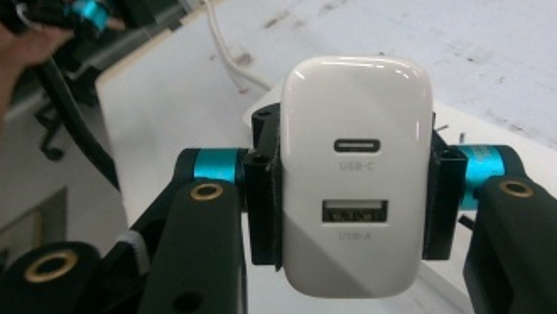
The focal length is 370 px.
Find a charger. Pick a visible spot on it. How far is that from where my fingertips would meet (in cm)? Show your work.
Where the fingertips would meet: pixel (339, 173), depth ≈ 11.2 cm
Charger: pixel (356, 98), depth ≈ 8.0 cm
Ahead = object depth − fingertip depth = 8.0 − 11.2 = -3.2 cm
Right of the fingertips ≈ 0.1 cm
Down from the fingertips ≈ -1.8 cm
Total distance = √(ahead² + right² + down²) = √((-3.2)² + 0.1² + (-1.8)²) = 3.7 cm
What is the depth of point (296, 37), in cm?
39.2
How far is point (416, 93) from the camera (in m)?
0.080
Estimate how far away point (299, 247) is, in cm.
8.7
